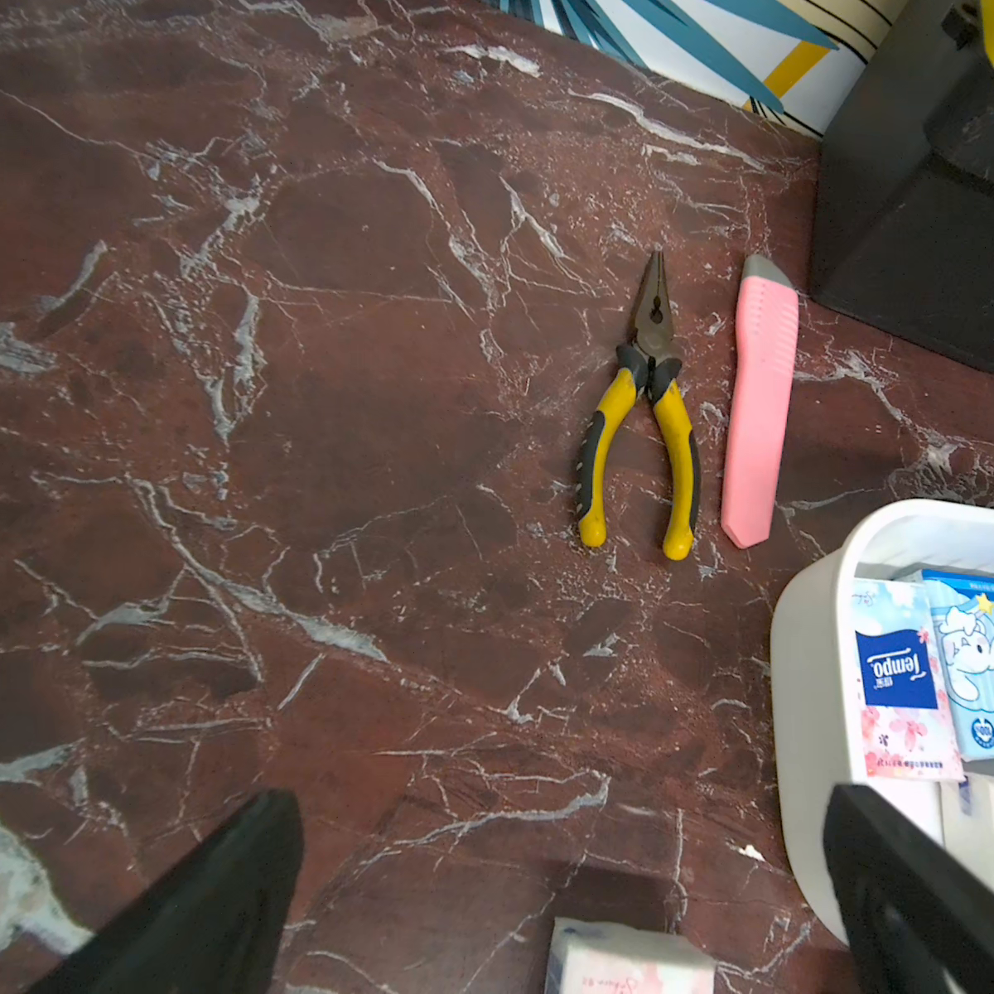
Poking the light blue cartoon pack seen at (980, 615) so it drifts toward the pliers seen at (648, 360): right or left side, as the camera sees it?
right

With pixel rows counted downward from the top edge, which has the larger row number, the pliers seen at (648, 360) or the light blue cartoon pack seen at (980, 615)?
the light blue cartoon pack

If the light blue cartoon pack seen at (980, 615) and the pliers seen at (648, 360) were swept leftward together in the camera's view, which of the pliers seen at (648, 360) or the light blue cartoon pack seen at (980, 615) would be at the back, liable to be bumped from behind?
the light blue cartoon pack

